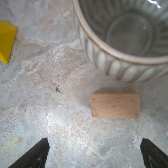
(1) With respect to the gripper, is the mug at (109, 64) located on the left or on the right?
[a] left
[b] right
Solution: b
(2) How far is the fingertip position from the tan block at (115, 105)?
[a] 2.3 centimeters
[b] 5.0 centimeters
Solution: b
